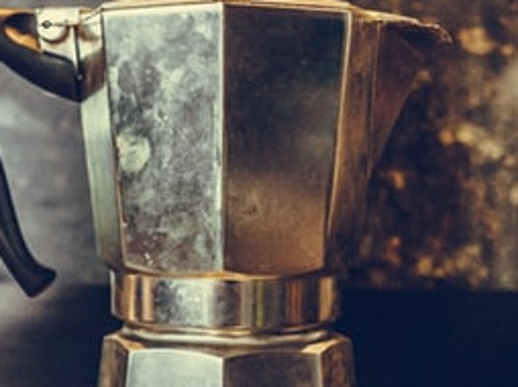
Prompt: what is distance between the stainless steel moka pot seen at (211, 267) and the ridged metal band seen at (225, 302)
[millimetres] Number only.
Response: 12

Prompt: Whats the length of the ridged metal band
[millimetres] Number only.
Response: 70

